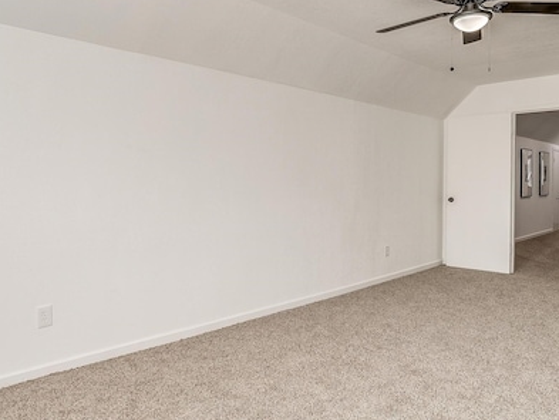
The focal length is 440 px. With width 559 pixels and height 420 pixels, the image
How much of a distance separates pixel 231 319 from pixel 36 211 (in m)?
1.71

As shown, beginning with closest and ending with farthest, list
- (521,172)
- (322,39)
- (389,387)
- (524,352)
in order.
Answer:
(389,387)
(524,352)
(322,39)
(521,172)

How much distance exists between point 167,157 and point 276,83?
128 centimetres

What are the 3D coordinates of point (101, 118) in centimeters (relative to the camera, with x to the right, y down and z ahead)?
(-115, -60, 286)

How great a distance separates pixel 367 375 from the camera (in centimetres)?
274

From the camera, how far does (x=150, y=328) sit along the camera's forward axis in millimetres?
3201

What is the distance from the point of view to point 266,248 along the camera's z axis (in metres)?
3.92

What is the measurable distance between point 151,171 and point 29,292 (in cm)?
104

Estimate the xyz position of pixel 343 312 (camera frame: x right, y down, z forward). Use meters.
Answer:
(0.58, 0.91, 4.02)

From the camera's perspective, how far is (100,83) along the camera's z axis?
2.84 m

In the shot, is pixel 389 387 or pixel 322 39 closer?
pixel 389 387

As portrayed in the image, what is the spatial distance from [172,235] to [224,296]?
27.9 inches

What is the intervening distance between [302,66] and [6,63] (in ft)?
7.31

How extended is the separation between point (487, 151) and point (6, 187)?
5207 millimetres

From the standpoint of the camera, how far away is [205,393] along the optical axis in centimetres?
253

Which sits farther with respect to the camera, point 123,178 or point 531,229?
point 531,229

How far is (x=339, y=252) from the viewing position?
181 inches

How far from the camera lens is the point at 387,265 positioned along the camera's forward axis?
17.1ft

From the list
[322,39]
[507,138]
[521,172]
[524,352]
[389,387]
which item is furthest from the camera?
[521,172]

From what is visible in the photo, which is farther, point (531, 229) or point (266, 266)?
point (531, 229)

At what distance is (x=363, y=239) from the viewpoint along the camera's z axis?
4.87 metres

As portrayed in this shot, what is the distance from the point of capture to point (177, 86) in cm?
320

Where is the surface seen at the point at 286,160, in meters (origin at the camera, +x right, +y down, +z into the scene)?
(0.07, -0.46, 4.01)
